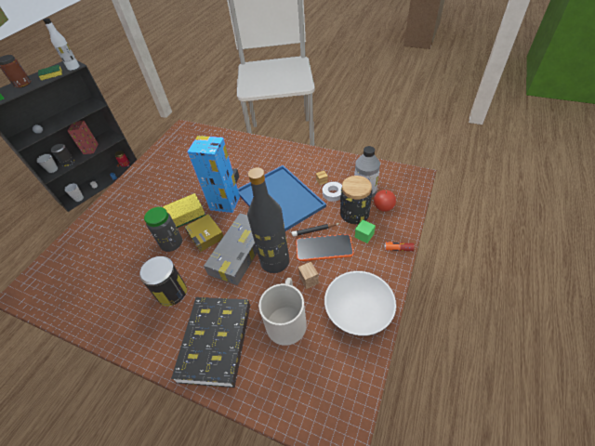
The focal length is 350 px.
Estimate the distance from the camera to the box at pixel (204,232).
947 millimeters
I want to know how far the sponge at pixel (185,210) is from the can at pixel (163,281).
275 millimeters
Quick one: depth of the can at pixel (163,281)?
769 millimeters
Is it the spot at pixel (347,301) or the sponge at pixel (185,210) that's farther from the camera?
the sponge at pixel (185,210)
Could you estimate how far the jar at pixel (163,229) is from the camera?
879 millimeters
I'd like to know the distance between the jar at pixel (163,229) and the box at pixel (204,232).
110 millimeters
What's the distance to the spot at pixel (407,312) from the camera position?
1572 millimeters
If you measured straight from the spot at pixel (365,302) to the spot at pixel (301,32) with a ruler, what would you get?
1839 millimeters
